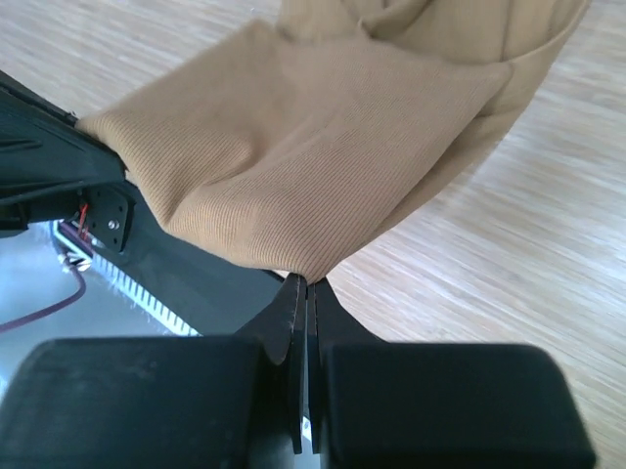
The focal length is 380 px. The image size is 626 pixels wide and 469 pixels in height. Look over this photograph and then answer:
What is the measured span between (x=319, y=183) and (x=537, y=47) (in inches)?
6.28

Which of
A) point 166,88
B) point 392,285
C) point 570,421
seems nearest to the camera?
point 570,421

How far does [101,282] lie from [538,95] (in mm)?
486

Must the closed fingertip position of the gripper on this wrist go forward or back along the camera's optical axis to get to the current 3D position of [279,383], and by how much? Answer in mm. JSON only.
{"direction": "back", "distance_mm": 101}

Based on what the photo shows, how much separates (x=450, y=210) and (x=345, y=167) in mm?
118

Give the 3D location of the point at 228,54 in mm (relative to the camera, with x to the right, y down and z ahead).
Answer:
(-57, -119, 252)

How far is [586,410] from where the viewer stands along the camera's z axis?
239 millimetres

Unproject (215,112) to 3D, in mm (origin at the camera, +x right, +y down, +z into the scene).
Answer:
(-55, -67, 212)

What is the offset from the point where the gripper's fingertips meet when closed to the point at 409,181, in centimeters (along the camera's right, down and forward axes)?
(4.7, -4.2, 2.7)

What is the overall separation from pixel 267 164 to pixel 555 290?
7.61 inches

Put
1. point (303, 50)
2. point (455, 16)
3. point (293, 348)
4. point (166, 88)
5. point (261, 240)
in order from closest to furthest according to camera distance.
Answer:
point (293, 348)
point (261, 240)
point (166, 88)
point (455, 16)
point (303, 50)

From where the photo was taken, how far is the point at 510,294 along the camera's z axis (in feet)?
0.821

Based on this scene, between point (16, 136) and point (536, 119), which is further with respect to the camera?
point (536, 119)

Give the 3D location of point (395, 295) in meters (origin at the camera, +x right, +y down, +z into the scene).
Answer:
(0.061, 0.047, 0.290)

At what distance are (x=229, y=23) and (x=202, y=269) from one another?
22.3 cm

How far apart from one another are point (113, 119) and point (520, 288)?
25.5 centimetres

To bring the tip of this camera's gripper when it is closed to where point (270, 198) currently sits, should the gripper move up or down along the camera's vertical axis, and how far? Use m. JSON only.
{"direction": "up", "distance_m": 0.032}

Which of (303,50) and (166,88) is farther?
(303,50)

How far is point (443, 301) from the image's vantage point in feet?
0.894

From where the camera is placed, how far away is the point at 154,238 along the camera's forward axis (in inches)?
16.00

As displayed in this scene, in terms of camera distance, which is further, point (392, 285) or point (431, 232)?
point (392, 285)

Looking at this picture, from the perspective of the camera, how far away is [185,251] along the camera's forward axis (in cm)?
38.8

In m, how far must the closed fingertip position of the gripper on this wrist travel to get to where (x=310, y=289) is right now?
0.029

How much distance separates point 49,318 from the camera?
1.779 feet

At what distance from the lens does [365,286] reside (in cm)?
30.1

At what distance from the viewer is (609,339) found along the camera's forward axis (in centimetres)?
22.7

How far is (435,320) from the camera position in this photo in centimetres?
27.8
